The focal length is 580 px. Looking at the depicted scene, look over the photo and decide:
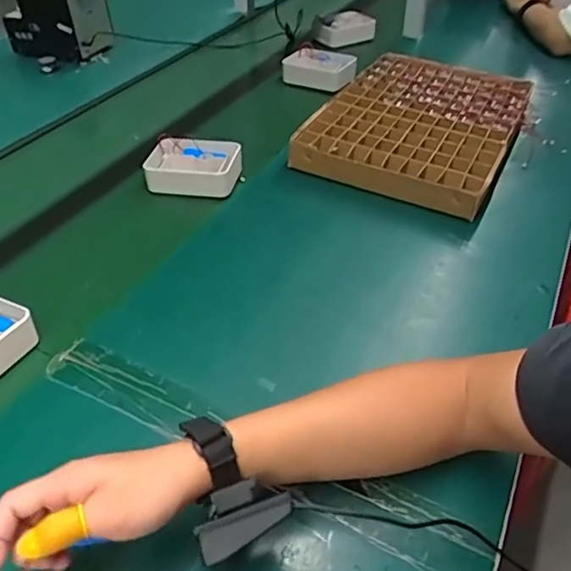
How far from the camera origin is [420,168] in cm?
80.8

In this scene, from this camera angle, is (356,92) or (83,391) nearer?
(83,391)

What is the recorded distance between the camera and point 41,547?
357 millimetres

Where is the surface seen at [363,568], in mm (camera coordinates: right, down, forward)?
(61, 219, 445)

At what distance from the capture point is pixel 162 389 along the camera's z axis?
0.562 metres

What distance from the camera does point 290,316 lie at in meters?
0.684

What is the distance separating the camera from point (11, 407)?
0.546m

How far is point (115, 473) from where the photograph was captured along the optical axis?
385 millimetres

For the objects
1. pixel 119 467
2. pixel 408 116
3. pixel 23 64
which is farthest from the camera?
pixel 23 64

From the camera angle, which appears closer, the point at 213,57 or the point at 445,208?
the point at 445,208

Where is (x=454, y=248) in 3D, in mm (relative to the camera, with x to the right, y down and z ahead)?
(219, -48, 745)

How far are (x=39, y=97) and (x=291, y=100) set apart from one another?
503 mm

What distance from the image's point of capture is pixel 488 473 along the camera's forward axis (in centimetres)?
48.5

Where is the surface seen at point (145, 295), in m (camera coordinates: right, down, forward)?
(-0.168, 0.012, 0.689)

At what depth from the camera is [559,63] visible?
3.643 feet

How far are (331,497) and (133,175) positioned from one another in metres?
0.540

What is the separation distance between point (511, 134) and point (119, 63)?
2.574 feet

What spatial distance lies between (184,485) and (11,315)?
325 millimetres

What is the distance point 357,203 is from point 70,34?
0.729 meters

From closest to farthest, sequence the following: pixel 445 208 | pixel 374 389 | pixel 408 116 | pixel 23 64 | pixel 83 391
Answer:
pixel 374 389 < pixel 83 391 < pixel 445 208 < pixel 408 116 < pixel 23 64

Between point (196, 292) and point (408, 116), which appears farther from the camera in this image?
point (408, 116)

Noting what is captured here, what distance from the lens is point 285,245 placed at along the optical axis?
72.4cm

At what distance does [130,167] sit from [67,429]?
430 mm
